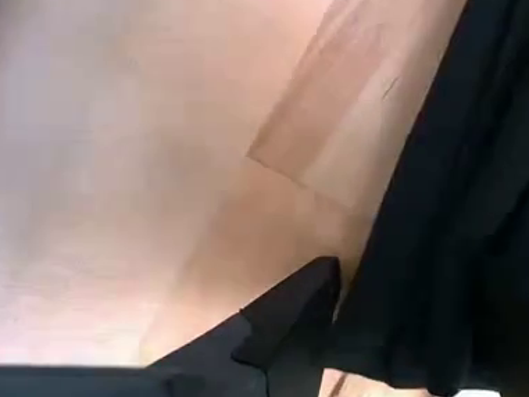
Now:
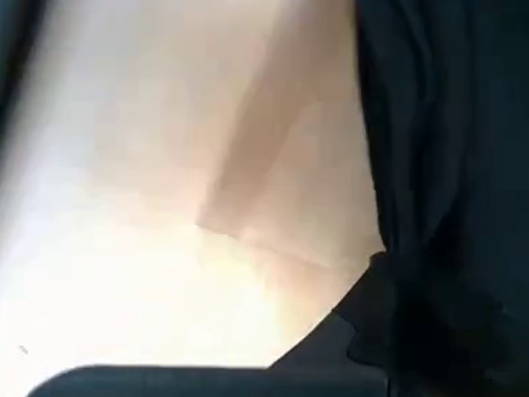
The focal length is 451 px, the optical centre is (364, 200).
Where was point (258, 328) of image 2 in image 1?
hidden
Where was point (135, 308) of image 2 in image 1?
[103, 295]
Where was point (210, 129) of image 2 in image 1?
out of view
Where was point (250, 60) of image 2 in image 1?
out of view
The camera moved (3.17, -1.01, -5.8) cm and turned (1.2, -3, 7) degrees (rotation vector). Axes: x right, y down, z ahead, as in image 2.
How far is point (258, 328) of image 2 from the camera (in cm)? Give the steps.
Same point in image 1: hidden, so can't triangulate
Depth ≈ 14.9 cm
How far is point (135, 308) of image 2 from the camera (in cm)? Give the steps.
Same point in image 1: (103, 295)
Lens distortion: small
Without the rotation = (103, 295) rotated by (-1.2, 3, -7) degrees = (146, 331)
Shift in y = 331 - 308 = 23 px
Pixels from centre = 331 - 200 = 131 px
Depth = (focal length × move down - pixels from centre × move ahead) / shift = (451 × (-1.01) - 131 × (-5.8)) / 23 = (-455.51 - (-759.8)) / 23 = 304.29 / 23 = 13.2 cm
